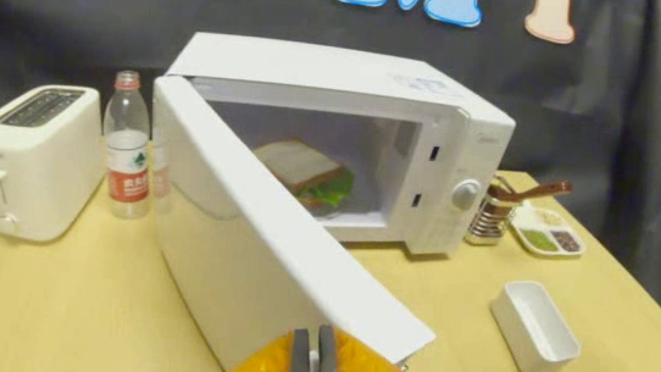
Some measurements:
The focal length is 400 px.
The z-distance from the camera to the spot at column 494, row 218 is 63.7 centimeters.
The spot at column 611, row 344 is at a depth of 46.7 centimeters.
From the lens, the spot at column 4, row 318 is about 31.1 centimeters away.
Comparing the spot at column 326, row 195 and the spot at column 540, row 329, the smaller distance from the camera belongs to the spot at column 540, row 329.
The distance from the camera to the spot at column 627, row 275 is 65.4 centimeters.
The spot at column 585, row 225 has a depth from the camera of 104.6 centimeters.
